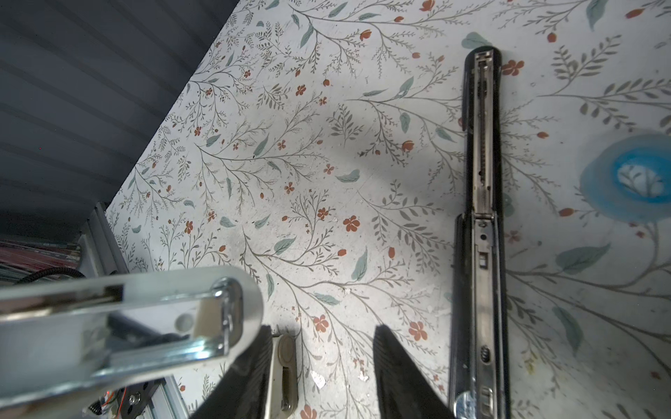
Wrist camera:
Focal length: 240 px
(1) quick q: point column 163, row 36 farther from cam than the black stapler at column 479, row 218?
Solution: yep
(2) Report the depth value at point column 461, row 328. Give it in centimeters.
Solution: 16.7 cm
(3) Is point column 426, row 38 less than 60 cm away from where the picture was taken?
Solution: yep
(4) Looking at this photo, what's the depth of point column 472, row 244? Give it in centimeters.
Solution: 16.8 cm
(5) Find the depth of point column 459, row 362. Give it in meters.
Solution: 0.165 m
